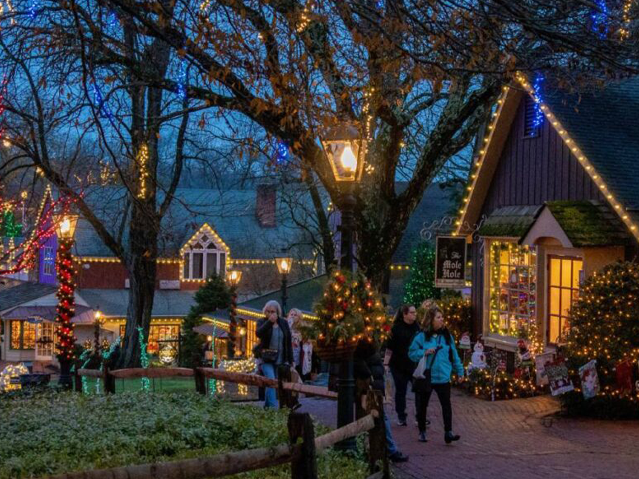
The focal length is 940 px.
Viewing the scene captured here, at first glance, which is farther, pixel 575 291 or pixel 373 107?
pixel 575 291

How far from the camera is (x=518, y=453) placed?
11242 mm

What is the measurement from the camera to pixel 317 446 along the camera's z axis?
668 cm

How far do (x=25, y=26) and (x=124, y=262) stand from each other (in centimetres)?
1416

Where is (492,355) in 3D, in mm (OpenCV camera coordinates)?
(3188, 2130, 17389)

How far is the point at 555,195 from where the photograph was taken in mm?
17387

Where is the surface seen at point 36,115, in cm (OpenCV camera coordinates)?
(-714, -313, 2338)

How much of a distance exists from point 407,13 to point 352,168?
263 cm

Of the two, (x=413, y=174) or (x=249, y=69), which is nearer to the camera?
(x=249, y=69)

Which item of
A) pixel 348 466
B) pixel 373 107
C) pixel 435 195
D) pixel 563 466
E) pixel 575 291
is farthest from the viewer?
pixel 435 195

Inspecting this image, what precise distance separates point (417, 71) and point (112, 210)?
2150 cm

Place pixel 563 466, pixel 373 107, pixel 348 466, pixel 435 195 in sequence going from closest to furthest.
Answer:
pixel 348 466
pixel 563 466
pixel 373 107
pixel 435 195

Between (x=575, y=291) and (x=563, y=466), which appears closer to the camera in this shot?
(x=563, y=466)

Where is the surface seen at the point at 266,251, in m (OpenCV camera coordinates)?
(-2.71, 0.60, 47.74)

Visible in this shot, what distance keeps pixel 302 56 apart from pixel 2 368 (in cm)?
3380

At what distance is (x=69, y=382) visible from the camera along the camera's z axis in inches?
743

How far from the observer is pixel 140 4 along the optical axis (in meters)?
9.00

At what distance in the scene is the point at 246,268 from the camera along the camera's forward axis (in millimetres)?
47079

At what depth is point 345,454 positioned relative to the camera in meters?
9.25

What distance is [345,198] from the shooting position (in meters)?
10.4

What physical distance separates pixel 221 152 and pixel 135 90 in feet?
16.6

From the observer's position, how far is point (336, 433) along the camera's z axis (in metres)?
7.25

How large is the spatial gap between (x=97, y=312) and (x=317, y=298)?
2666 centimetres
